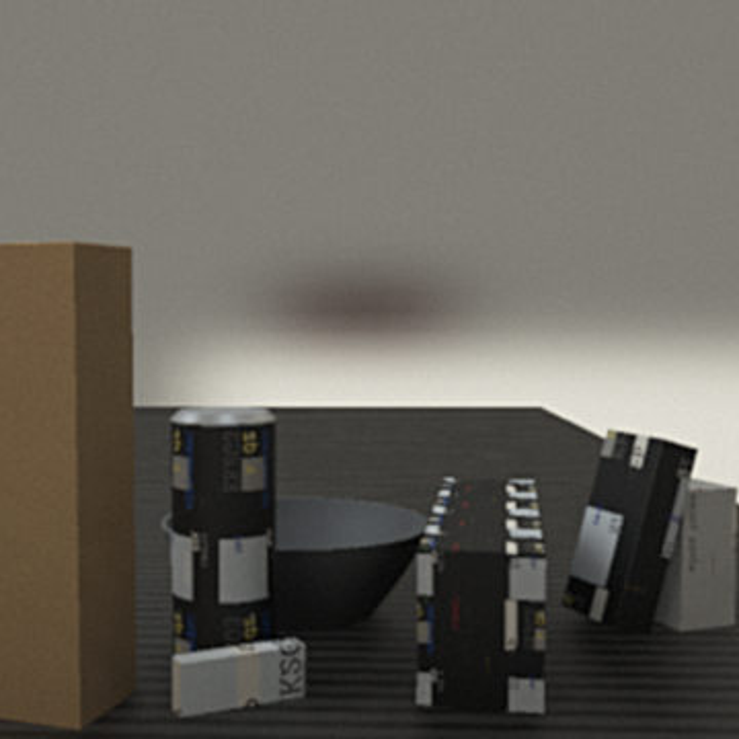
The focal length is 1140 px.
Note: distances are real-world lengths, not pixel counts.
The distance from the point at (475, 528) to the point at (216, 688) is 152 mm.
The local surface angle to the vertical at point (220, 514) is 0 deg.
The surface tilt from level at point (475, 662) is 90 deg.
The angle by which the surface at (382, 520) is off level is 66 deg.
